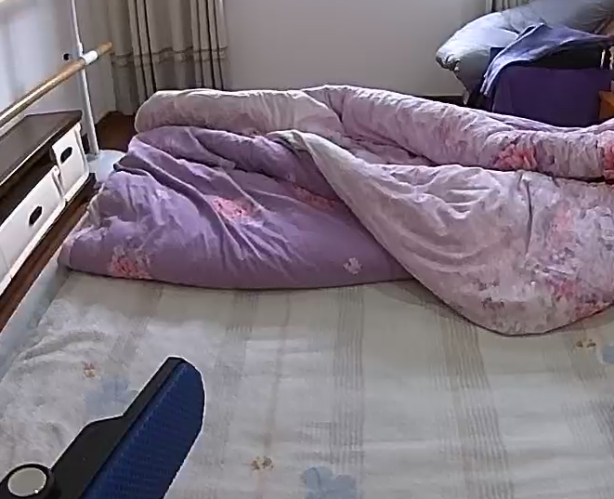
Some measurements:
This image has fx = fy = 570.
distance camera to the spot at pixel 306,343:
106cm.
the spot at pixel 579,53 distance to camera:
224cm.
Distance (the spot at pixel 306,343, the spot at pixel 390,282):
25cm.
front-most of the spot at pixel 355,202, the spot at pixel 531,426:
The spot at pixel 531,426.
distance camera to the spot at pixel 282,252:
121cm.
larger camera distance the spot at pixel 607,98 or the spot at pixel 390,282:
The spot at pixel 607,98.
